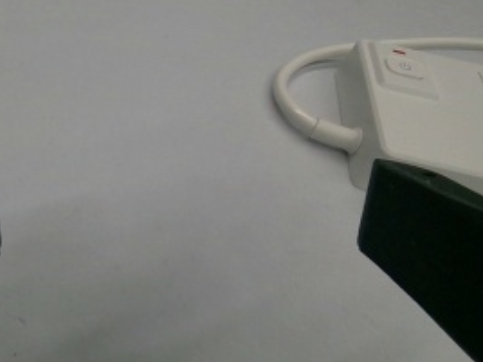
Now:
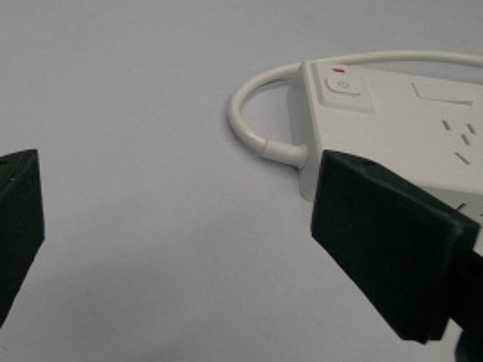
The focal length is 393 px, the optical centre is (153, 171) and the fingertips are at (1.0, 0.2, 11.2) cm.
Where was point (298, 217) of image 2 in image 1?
[349, 206]
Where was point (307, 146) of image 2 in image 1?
[362, 130]
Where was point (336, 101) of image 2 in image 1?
[396, 83]
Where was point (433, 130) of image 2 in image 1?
out of view
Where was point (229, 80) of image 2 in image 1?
[275, 56]
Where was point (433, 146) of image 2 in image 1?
out of view
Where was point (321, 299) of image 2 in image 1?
[376, 297]
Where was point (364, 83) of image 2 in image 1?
[428, 68]
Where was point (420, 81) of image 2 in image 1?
out of view
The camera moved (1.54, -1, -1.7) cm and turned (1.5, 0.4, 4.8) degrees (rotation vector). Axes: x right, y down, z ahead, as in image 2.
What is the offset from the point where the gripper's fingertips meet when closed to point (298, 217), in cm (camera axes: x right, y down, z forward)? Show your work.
Match in image 1: (349, 206)
Lens distortion: small
With the camera's turn undone = (349, 206) rotated by (-1.5, -0.4, -4.8) degrees = (349, 200)
Shift in x = 349 - 298 = 51 px
Pixels from centre = 349 - 153 = 196 px
Depth = (focal length · move right - pixels from centre · move ahead) / shift = (393 · 1.54 - 196 · (-1.7)) / 51 = (605.22 - (-333.2)) / 51 = 938.42 / 51 = 18.4 cm
Right of the camera = (x - centre x) · depth / focal length = (298 - 153) · 18.4 / 393 = 6.8 cm
Down from the camera = (y - centre y) · depth / focal length = (217 - 171) · 18.4 / 393 = 2.2 cm
Offset = (right, down, depth) - fingertips = (6.8, 2.2, 18.4) - (1.0, 0.2, 11.2) = (5.8, 2.0, 7.2) cm
Between the fingers? no
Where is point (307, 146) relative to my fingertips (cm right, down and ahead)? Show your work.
Match in image 1: (362, 130)
Lens distortion: small
With the camera's turn undone = (362, 130) rotated by (-1.5, -0.4, -4.8) degrees = (354, 123)
Shift in x = 354 - 307 = 47 px
Pixels from centre = 354 - 153 = 201 px
Depth = (focal length · move right - pixels from centre · move ahead) / shift = (393 · 1.54 - 201 · (-1.7)) / 47 = (605.22 - (-341.7)) / 47 = 946.92 / 47 = 20.1 cm
Right of the camera = (x - centre x) · depth / focal length = (307 - 153) · 20.1 / 393 = 7.9 cm
Down from the camera = (y - centre y) · depth / focal length = (146 - 171) · 20.1 / 393 = -1.3 cm
Offset = (right, down, depth) - fingertips = (7.9, -1.3, 20.1) - (1.0, 0.2, 11.2) = (6.9, -1.5, 8.9) cm
Between the fingers? no
